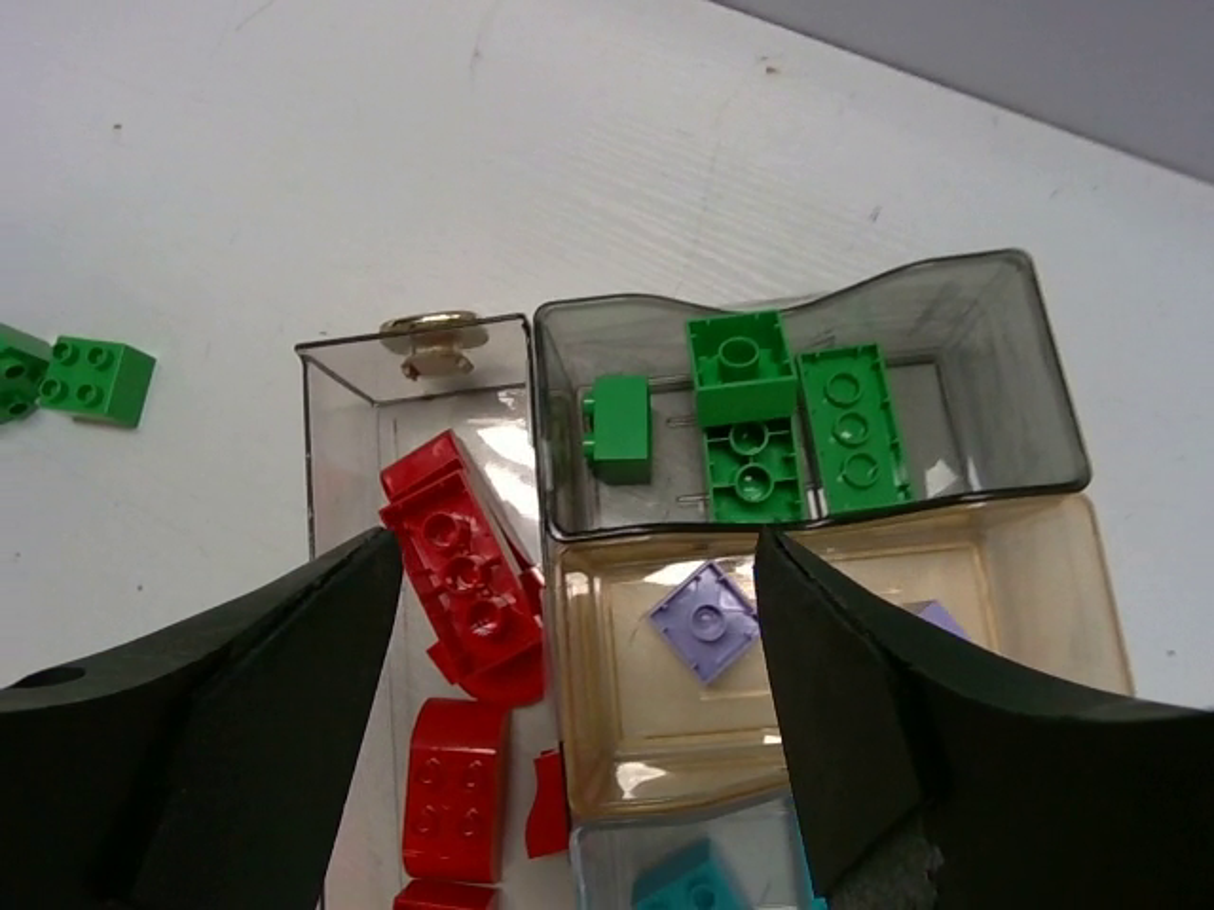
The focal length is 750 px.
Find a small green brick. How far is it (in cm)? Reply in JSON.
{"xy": [23, 351], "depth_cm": 30.2}
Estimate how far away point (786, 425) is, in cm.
25.5
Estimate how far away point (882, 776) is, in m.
0.08
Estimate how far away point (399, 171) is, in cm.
33.1
